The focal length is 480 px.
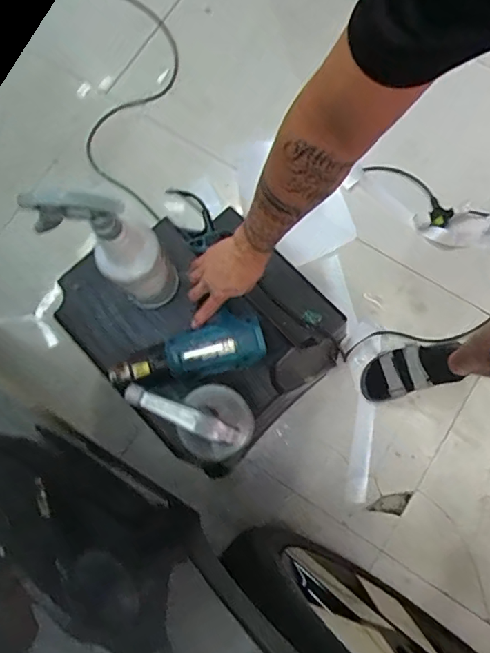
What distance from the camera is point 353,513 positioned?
1.081 m

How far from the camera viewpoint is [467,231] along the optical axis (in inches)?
47.42

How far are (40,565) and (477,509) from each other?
3.160 ft

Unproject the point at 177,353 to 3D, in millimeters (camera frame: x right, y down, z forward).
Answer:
(-96, 39, 675)

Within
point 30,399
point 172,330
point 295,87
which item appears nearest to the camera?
point 172,330

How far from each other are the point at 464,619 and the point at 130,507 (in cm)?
82.8

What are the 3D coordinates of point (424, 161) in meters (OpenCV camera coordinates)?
(0.448, -0.414, 1.191)

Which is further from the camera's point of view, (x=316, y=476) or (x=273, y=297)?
(x=316, y=476)

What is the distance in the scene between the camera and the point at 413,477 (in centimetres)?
110.3

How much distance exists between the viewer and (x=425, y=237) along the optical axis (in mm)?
1199

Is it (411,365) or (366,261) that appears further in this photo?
(366,261)

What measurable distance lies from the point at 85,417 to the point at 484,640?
1.000 meters

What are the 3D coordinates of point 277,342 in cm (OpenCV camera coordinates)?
(5.1, 2.5, 74.0)

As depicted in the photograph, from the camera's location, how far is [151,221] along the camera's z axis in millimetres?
1724

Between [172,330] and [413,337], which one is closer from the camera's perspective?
[172,330]

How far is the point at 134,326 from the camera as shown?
0.789 meters

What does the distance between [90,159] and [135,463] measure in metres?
0.792

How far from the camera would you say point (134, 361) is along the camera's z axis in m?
0.684

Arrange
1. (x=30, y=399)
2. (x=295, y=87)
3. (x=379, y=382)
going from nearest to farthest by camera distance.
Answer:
(x=30, y=399) < (x=379, y=382) < (x=295, y=87)

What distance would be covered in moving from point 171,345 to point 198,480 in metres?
0.549

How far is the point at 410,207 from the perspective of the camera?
3.915 feet

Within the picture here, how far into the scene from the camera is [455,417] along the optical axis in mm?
1114

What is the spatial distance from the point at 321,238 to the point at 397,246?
0.198 m
